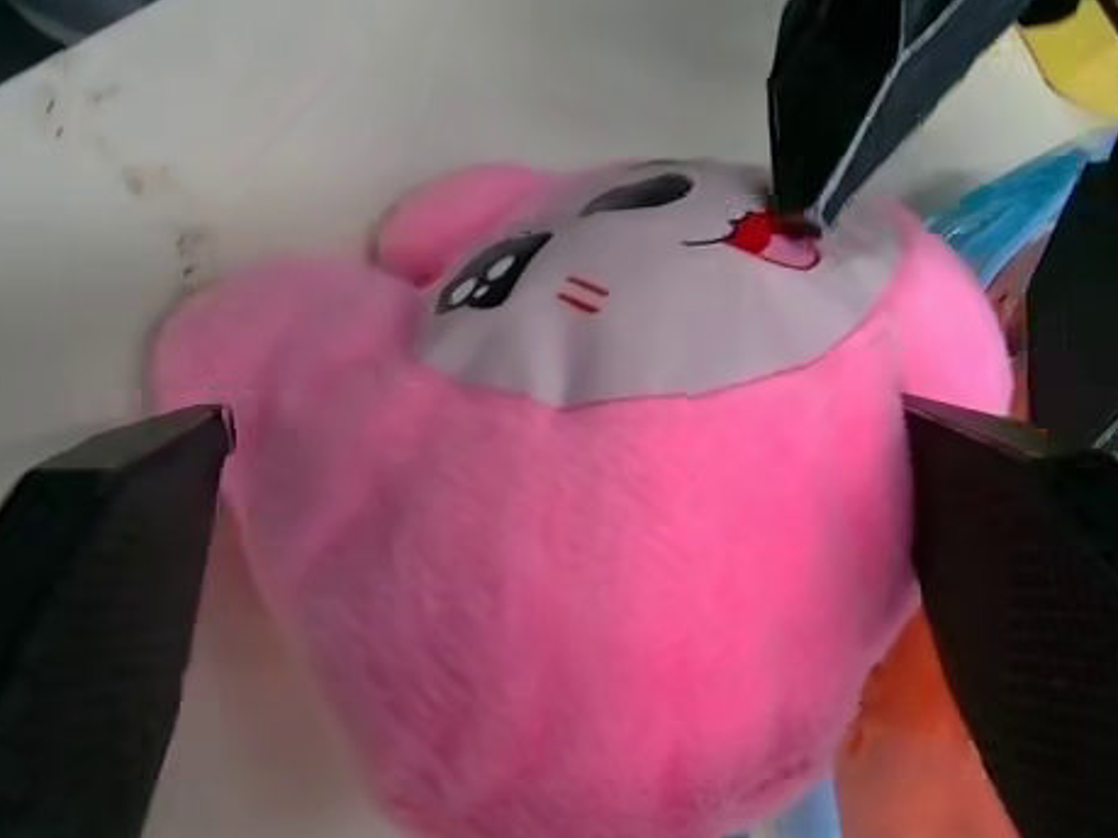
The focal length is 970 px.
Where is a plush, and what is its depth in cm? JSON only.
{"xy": [566, 483], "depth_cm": 8.2}
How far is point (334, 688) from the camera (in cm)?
8.7
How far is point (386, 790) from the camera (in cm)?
8.4
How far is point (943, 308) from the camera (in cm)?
10.6
